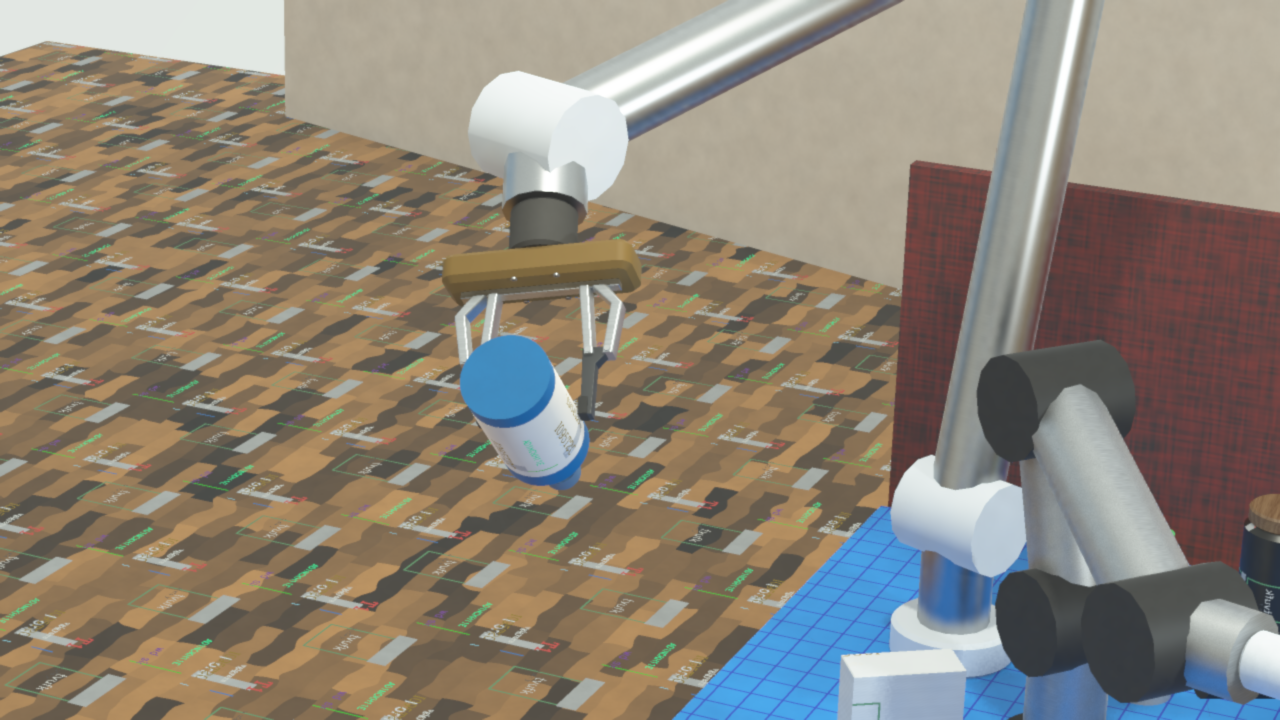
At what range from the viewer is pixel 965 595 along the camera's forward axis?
253.1 centimetres

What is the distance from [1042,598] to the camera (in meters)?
2.267

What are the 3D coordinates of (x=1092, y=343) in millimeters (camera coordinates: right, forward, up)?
(376, 2304, 14)

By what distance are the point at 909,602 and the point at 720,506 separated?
2.395 m

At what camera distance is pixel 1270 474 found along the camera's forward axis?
2793 millimetres

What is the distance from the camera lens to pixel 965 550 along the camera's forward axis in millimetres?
2489

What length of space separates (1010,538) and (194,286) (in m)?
3.811

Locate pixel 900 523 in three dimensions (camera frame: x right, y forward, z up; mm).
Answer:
(238, 2539, -150)

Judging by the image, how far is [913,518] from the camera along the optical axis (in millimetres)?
2524

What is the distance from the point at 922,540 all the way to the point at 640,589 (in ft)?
7.060

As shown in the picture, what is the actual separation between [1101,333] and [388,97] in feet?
14.894

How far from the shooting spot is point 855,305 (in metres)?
6.095

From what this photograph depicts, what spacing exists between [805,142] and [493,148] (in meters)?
4.126

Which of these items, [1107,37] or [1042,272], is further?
[1107,37]

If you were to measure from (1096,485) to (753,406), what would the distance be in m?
3.342

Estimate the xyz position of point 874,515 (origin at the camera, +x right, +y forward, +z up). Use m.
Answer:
(0.245, 2.893, -0.162)

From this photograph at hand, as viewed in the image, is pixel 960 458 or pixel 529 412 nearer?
pixel 529 412

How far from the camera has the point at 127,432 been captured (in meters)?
5.255

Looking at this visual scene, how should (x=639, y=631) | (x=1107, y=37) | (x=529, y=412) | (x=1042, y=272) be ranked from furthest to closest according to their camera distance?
(x=1107, y=37) > (x=639, y=631) > (x=1042, y=272) > (x=529, y=412)

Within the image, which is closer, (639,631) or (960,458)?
(960,458)

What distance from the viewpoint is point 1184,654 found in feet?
6.540

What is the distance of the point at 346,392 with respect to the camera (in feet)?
18.017

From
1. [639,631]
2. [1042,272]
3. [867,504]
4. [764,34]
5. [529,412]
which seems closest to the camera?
[529,412]
